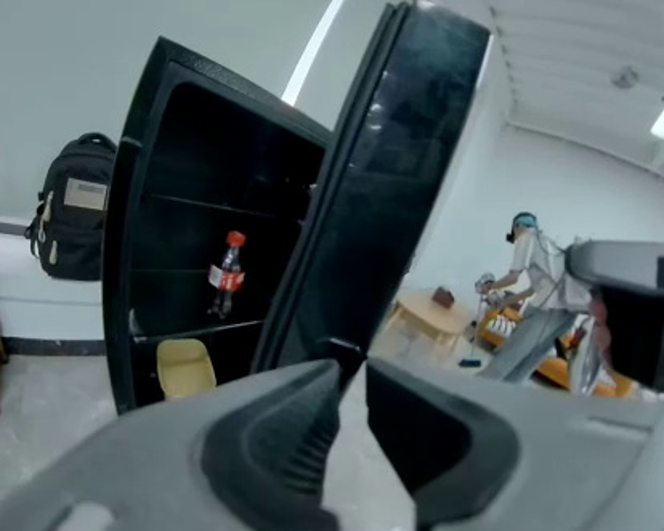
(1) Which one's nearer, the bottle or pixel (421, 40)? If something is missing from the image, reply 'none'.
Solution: pixel (421, 40)
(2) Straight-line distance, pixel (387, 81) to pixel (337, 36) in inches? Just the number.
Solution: 58.1
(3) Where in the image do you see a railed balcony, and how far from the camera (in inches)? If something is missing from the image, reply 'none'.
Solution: none
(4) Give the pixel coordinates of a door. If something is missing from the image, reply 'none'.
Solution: (390, 186)
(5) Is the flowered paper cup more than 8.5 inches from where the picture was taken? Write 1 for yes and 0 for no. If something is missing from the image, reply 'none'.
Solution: none
